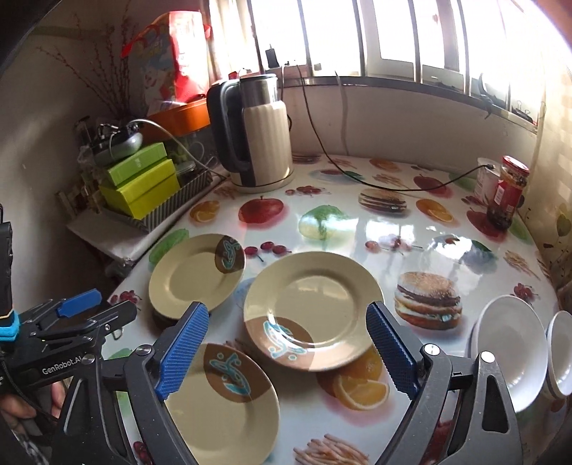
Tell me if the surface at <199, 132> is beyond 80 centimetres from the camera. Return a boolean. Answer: False
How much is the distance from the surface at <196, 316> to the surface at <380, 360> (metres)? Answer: Approximately 0.178 metres
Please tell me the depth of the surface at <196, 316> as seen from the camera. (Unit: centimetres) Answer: Approximately 10.0 centimetres
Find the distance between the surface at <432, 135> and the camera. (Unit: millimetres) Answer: Approximately 419 millimetres
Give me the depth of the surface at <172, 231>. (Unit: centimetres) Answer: Approximately 38.7 centimetres
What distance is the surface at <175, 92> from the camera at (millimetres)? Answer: Approximately 428 millimetres
